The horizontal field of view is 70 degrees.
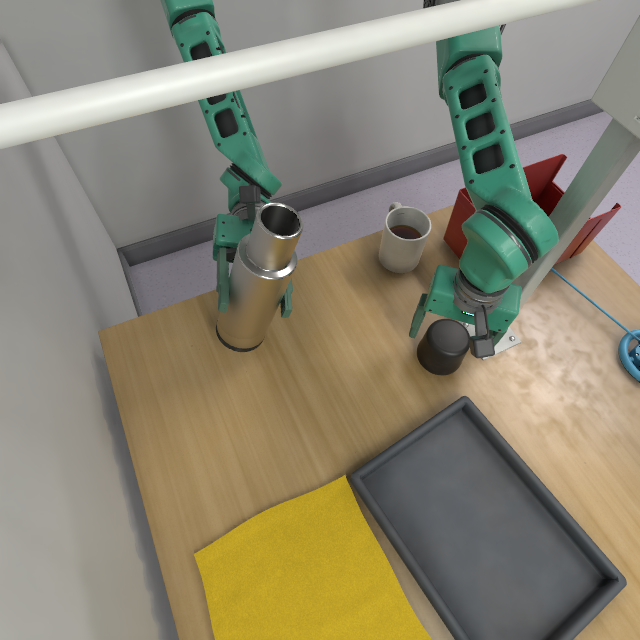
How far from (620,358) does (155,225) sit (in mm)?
1495

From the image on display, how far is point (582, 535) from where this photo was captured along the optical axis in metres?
0.594

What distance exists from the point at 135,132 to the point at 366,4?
79.0cm

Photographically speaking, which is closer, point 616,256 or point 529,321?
point 529,321

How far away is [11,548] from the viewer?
0.325m

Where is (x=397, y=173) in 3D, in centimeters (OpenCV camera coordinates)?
(34.5, -65.2, 202.1)

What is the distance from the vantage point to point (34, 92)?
1.158m

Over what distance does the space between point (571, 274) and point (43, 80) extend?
1.313 meters

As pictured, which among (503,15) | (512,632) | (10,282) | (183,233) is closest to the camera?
(503,15)

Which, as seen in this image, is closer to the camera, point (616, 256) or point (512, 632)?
point (512, 632)

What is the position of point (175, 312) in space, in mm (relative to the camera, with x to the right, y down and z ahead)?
(-250, -13, 785)

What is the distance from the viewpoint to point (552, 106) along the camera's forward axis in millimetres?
2153

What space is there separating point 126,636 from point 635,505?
26.33 inches

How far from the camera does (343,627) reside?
55.5 centimetres

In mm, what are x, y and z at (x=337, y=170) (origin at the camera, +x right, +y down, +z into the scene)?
(72, -613, 1861)

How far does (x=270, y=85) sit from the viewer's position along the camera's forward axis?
56.29 inches

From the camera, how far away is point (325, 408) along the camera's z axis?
703 millimetres

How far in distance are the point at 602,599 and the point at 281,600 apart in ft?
1.296

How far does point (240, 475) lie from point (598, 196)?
56.9 cm

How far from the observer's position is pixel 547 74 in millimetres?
1958

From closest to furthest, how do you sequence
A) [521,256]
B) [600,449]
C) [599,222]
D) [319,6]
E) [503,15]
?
[503,15] < [521,256] < [600,449] < [599,222] < [319,6]

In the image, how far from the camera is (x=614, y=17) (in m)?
1.862

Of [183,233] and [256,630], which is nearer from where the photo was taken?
[256,630]
